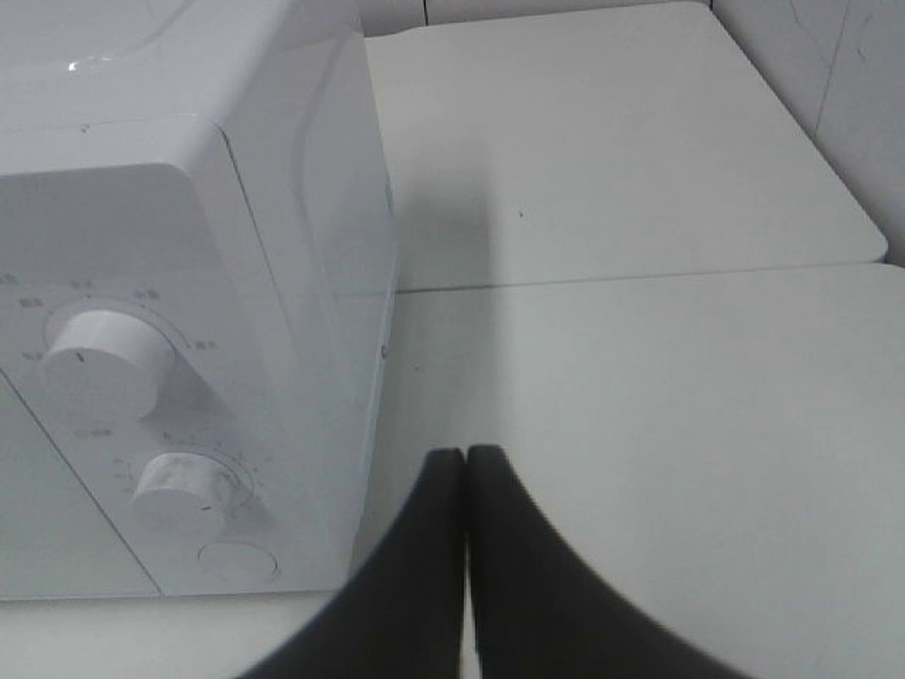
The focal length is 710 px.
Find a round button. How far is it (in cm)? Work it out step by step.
Location: (108, 361)
Opposite edges: (86, 415), (126, 315)
Size in pixels = sqrt((126 - 86)**2 + (415 - 315)**2) = 108 px
True size ~ 3.7 cm
Distance from the camera = focal length * true size / size in pixels = 710 * 3.7 / 108 = 24.3 cm
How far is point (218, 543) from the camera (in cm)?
32.1
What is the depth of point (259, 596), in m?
0.362
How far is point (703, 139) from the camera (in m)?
0.692
